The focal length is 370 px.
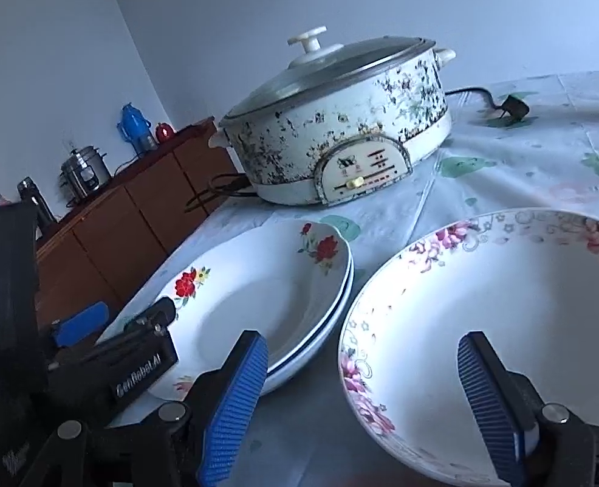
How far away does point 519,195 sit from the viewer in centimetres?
26.6

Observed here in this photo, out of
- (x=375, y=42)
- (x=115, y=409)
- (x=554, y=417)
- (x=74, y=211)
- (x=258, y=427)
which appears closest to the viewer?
(x=554, y=417)

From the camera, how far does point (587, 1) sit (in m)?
0.975

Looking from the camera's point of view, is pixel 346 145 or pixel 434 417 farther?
pixel 346 145

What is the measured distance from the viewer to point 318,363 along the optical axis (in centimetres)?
22.1

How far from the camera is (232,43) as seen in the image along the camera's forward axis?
77.27 inches

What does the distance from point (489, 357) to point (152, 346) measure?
15.6 cm

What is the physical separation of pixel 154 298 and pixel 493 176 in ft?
1.218

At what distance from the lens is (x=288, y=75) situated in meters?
0.412

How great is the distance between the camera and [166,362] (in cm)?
18.1

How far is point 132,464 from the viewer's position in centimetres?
6.1

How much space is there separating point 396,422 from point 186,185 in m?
2.225

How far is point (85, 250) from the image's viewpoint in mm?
1673

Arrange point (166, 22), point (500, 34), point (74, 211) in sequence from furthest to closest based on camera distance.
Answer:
point (166, 22), point (74, 211), point (500, 34)

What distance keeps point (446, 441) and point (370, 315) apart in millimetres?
84

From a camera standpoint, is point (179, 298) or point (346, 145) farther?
point (346, 145)

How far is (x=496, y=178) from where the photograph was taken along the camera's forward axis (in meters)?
0.301

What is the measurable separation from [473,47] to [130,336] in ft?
5.744

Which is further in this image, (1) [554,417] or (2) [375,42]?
(2) [375,42]

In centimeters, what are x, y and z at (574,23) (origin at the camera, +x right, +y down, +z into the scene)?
(113.5, -97.0, 107.0)

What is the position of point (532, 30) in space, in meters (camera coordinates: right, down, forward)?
(0.975, -0.946, 1.200)

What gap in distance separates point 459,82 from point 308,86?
1522mm

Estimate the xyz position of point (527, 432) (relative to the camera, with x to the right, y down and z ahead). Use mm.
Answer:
(46, 41, 61)
